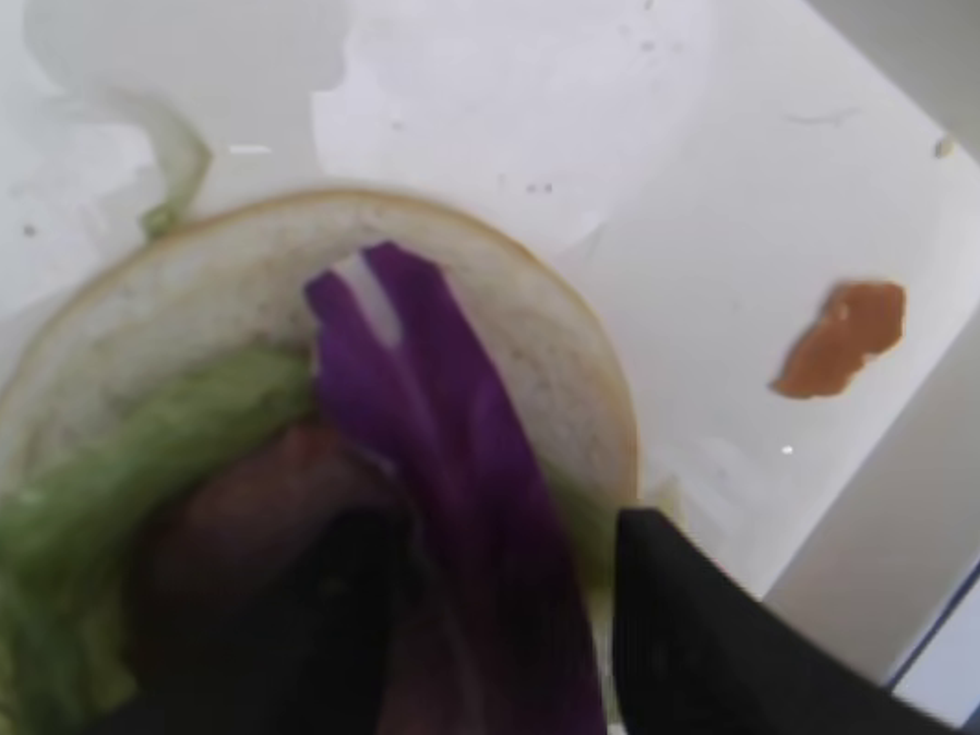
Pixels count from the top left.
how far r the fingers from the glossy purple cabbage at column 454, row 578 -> 0.5 in
